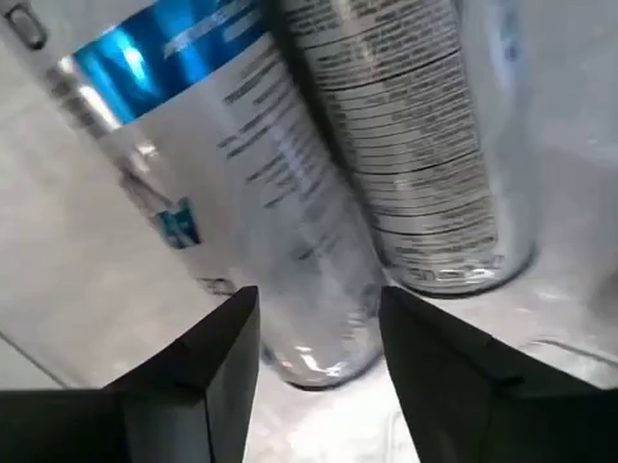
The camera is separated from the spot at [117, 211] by 0.163 metres.
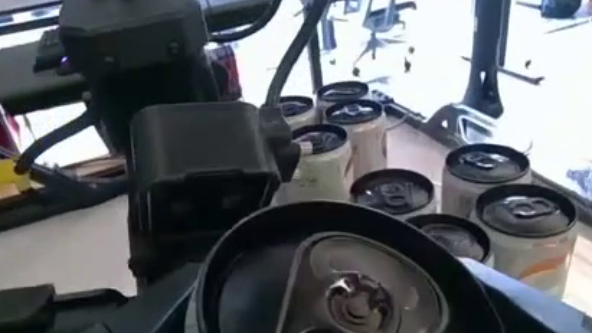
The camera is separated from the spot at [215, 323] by 0.076 metres.
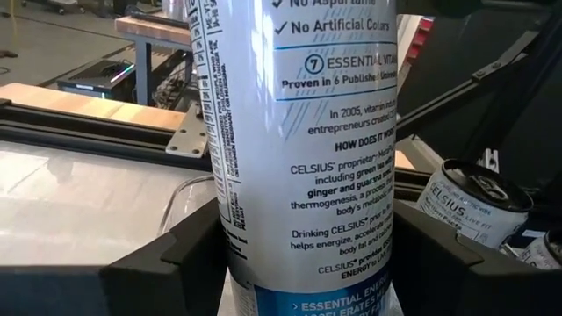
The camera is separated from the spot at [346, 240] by 0.071 metres.
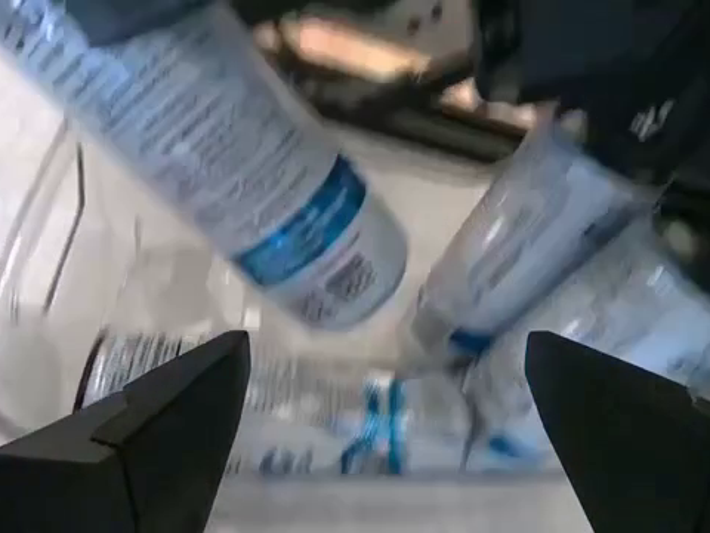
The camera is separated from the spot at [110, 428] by 0.061 metres.
